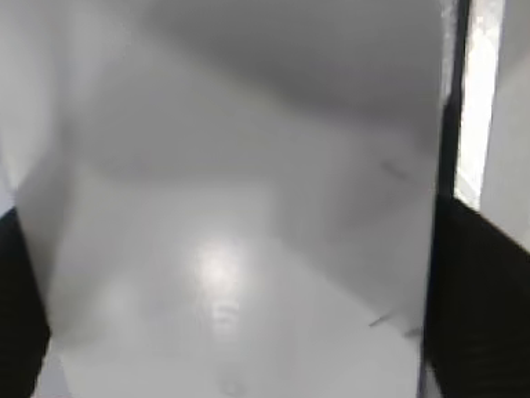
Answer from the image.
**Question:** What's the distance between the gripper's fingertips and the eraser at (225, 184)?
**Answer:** I estimate 2.7 centimeters.

